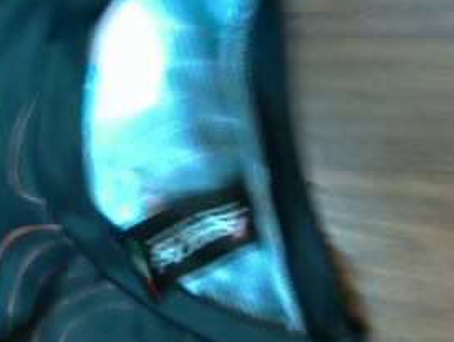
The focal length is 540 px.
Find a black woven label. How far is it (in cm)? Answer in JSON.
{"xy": [202, 228], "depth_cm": 21.6}
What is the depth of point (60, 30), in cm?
19.1
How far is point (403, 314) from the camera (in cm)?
22.6
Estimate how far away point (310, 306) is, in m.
0.227
